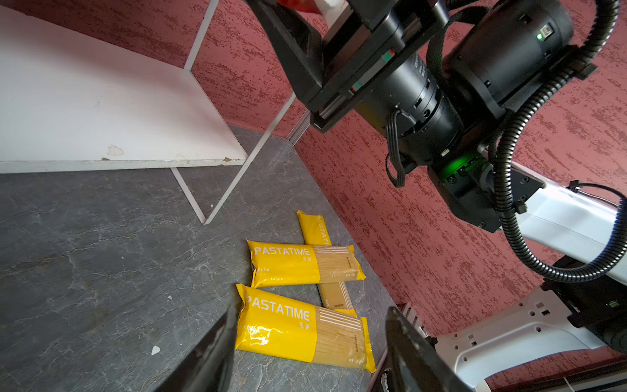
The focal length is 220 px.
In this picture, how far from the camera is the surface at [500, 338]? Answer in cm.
Around 31.8 cm.
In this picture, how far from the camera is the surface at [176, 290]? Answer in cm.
Around 31.5 cm.
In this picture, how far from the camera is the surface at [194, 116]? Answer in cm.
Around 31.5 cm.
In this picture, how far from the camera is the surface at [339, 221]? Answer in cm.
Around 76.2 cm.
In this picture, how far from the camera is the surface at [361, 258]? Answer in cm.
Around 71.7 cm.
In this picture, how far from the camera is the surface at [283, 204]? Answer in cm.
Around 61.9 cm.
